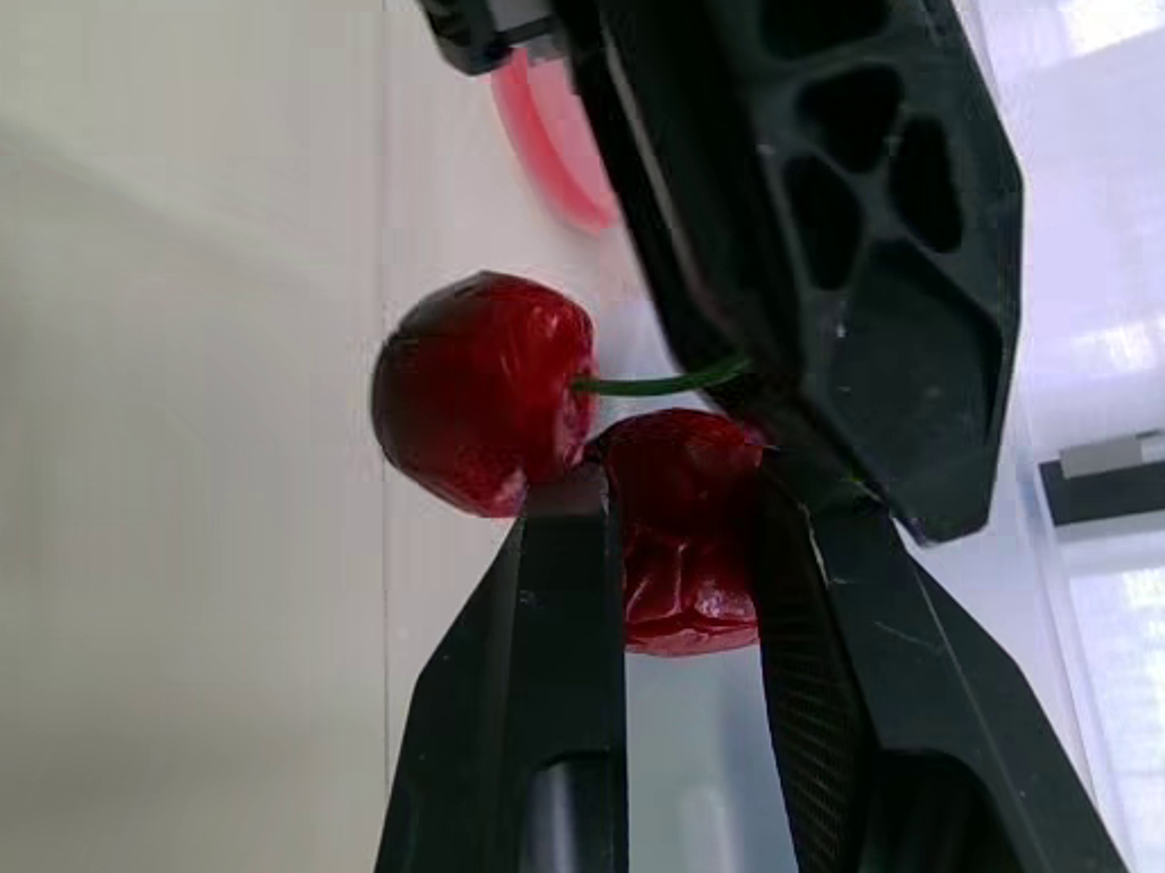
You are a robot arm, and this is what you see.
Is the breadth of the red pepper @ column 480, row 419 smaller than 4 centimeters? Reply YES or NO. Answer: YES.
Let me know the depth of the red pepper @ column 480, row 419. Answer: 10.3 centimeters.
